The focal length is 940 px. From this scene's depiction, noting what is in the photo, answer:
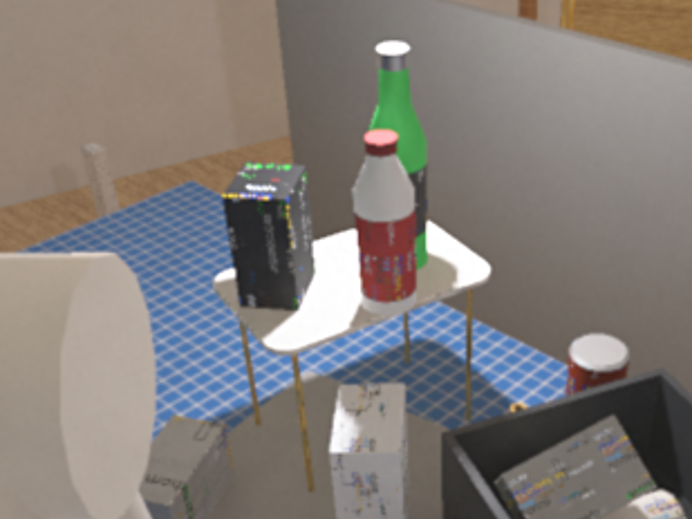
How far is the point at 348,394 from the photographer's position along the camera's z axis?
2.946ft

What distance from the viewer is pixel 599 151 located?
4.339ft

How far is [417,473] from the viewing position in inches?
40.80

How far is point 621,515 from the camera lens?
2.845ft

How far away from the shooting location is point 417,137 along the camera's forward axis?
946 mm

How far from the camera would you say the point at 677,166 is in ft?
4.052

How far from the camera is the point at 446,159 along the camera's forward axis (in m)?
1.561

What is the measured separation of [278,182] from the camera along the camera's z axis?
0.927 m

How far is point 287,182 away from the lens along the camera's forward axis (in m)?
0.926
